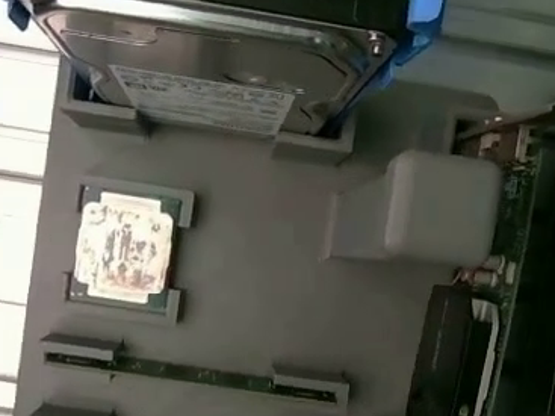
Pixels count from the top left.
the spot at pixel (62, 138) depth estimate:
0.288 m
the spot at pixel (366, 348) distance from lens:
0.292 m
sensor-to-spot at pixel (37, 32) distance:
0.297 m
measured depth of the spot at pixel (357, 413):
0.289 m
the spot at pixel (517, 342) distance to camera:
0.308 m
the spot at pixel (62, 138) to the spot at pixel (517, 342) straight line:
0.251 m
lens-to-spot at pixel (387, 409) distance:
0.291 m
